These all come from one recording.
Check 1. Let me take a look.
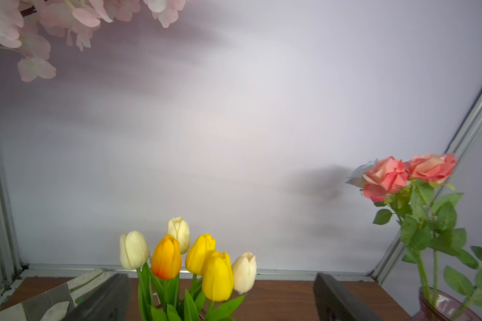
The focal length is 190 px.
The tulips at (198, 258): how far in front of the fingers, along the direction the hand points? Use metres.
0.086 meters in the pointing direction.
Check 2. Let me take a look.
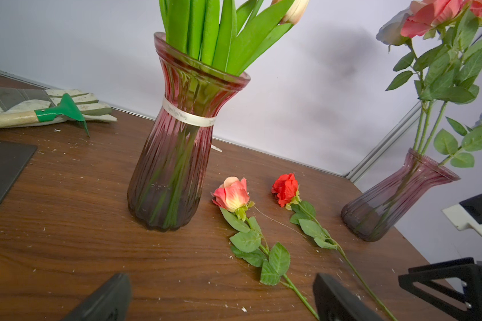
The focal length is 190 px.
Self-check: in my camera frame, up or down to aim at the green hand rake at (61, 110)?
Should be up.
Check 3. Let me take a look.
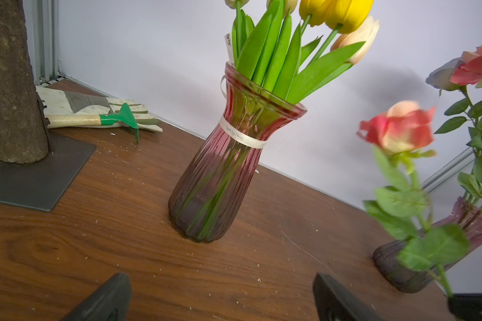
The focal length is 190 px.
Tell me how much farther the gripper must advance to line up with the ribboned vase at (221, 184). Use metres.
0.144 meters.
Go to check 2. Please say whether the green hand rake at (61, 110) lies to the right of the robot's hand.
No.
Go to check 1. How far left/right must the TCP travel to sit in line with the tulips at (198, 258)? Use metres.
Close to 0.024 meters to the left.
